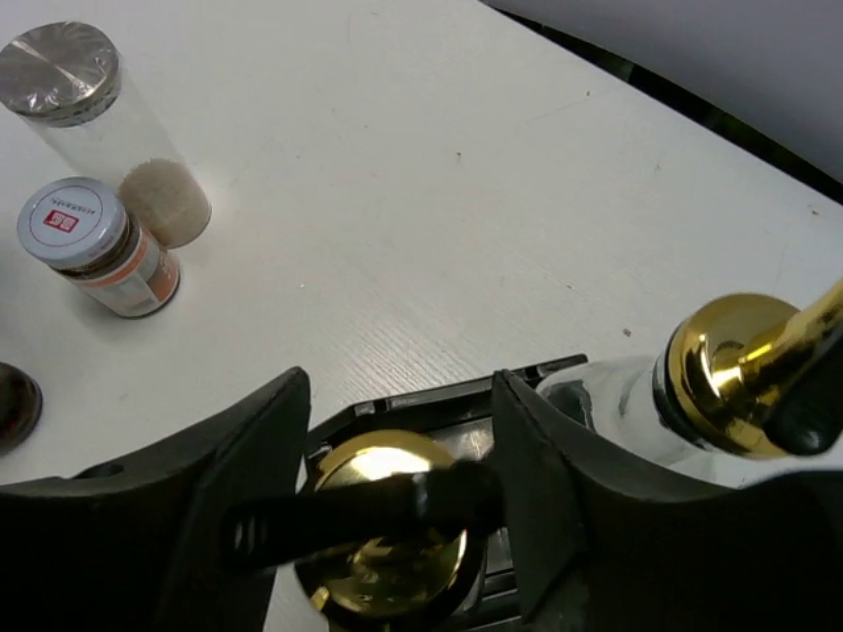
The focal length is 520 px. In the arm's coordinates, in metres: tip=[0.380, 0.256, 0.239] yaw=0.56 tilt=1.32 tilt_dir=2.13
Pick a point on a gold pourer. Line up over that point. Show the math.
Gold pourer: at (747, 348)
Going straight down, the gripper lands at: (412, 484)
Error right in the picture ≈ 0.072 m
Error up in the picture ≈ -0.007 m (measured parallel to the ground, though from here the point appears above the landing spot)
Picture right, in the arm's axes = (cos(yaw), sin(yaw)) = (cos(0.56), sin(0.56)) = (0.847, 0.531)
Picture up, in the arm's axes = (-sin(yaw), cos(yaw)) = (-0.531, 0.847)
Move = error right · picture right + error up · picture up = 0.072 · (0.847, 0.531) + (-0.007) · (-0.531, 0.847) = (0.065, 0.032) m
Target = tip + move = (0.380, 0.256) + (0.065, 0.032) = (0.445, 0.288) m
Length of the move = √(0.065² + 0.032²) = 0.072 m
Lined up to begin with (within 0.02 m)? 0.072 ≥ 0.02, so no
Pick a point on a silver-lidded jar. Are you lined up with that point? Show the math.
Silver-lidded jar: at (66, 82)
Going straight down, the gripper lands at: (412, 484)
Error right in the picture ≈ -0.193 m
Error up in the picture ≈ 0.191 m
Picture right, in the arm's axes = (cos(yaw), sin(yaw)) = (cos(0.56), sin(0.56)) = (0.847, 0.531)
Picture up, in the arm's axes = (-sin(yaw), cos(yaw)) = (-0.531, 0.847)
Move = error right · picture right + error up · picture up = -0.193 · (0.847, 0.531) + 0.191 · (-0.531, 0.847) = (-0.265, 0.059) m
Target = tip + move = (0.380, 0.256) + (-0.265, 0.059) = (0.115, 0.315) m
Length of the move = √((-0.265)² + 0.059²) = 0.271 m
Lined up (within 0.02 m)? 0.271 ≥ 0.02, so no
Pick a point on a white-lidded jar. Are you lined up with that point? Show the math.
White-lidded jar: at (74, 224)
Going straight down, the gripper lands at: (412, 484)
Error right in the picture ≈ -0.210 m
Error up in the picture ≈ 0.139 m
Picture right, in the arm's axes = (cos(yaw), sin(yaw)) = (cos(0.56), sin(0.56)) = (0.847, 0.531)
Picture up, in the arm's axes = (-sin(yaw), cos(yaw)) = (-0.531, 0.847)
Move = error right · picture right + error up · picture up = -0.210 · (0.847, 0.531) + 0.139 · (-0.531, 0.847) = (-0.252, 0.006) m
Target = tip + move = (0.380, 0.256) + (-0.252, 0.006) = (0.128, 0.262) m
Length of the move = √((-0.252)² + 0.006²) = 0.252 m
Lined up (within 0.02 m)? 0.252 ≥ 0.02, so no
